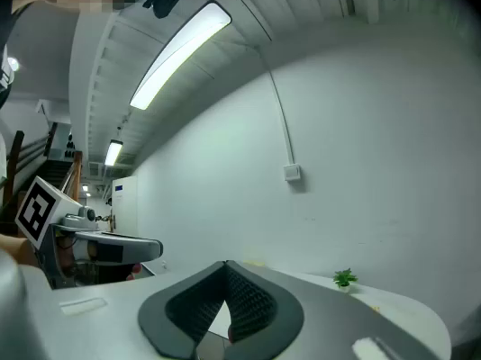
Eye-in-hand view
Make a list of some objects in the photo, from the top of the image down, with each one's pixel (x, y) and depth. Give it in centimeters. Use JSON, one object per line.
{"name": "white ceiling light", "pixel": [115, 147], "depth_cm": 175.7}
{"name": "white wall switch box", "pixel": [292, 172], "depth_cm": 69.9}
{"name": "white cabinet", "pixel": [124, 207], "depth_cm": 272.5}

